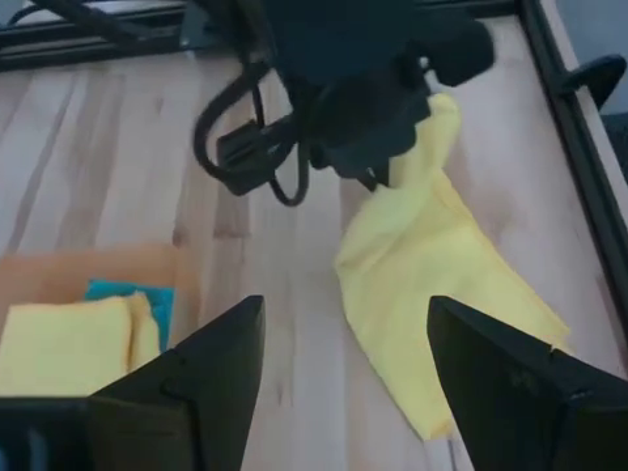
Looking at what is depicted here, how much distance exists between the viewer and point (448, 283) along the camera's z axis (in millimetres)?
382

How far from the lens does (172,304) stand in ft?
1.180

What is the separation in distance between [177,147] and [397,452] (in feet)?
1.273

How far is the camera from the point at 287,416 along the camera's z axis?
1.137 feet

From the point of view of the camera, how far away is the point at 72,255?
0.373 m

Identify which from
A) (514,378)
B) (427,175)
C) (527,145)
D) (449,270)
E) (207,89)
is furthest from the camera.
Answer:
(207,89)

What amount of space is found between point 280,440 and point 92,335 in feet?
0.596

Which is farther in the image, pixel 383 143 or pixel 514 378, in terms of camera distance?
pixel 383 143

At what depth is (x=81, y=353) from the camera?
1.150ft

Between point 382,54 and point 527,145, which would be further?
point 527,145

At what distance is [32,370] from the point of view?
1.136 feet

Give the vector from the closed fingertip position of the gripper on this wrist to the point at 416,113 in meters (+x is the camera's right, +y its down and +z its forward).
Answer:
(0.042, -0.079, 0.099)

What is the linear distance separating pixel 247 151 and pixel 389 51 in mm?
123

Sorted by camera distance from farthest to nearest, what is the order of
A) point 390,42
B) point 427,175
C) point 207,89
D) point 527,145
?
point 207,89, point 527,145, point 427,175, point 390,42

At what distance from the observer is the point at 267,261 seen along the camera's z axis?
413 mm

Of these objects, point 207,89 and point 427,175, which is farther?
point 207,89

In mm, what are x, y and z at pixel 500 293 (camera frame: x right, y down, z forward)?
(163, 51, 372)

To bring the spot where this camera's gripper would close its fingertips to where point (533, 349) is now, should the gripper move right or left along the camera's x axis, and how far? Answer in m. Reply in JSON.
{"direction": "right", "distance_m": 0.030}

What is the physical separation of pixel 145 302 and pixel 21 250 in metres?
0.193

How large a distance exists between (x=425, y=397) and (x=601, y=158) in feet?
0.914

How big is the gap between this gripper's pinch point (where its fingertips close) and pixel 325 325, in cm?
27.6

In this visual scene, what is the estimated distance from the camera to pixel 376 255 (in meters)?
0.386

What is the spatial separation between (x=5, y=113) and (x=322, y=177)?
0.449 m

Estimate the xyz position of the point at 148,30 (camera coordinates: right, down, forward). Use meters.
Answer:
(-0.221, -0.274, 0.561)

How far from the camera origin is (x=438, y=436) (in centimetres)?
32.8

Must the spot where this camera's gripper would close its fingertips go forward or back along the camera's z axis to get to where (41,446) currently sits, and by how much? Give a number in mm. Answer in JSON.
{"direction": "back", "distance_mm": 74}

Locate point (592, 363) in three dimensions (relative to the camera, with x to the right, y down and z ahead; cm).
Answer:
(22.1, 10.2, 33.9)
